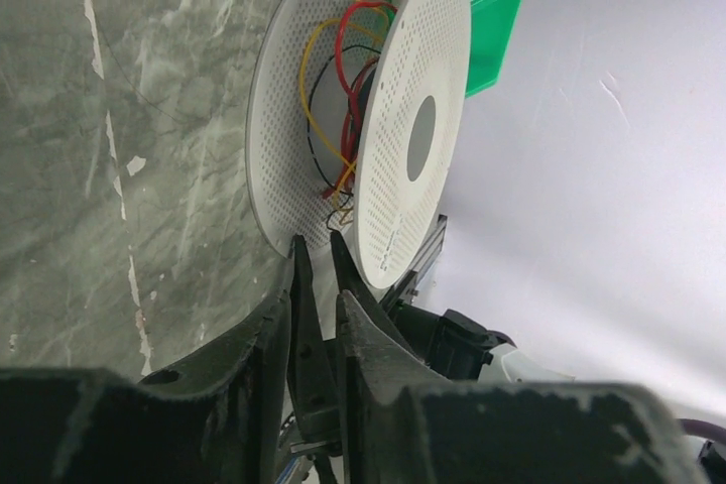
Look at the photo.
Prompt: How far to the side of the end effector does the white perforated spool near (421, 70) lie?
Response: right 5.4 cm

Prompt: how far is the green box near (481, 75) away from the gripper tips
Response: 33.8 cm

Prompt: With 8 cm more along my pointing direction, would I still be short of the white perforated spool near (421, 70)? (yes/no)
Response: yes

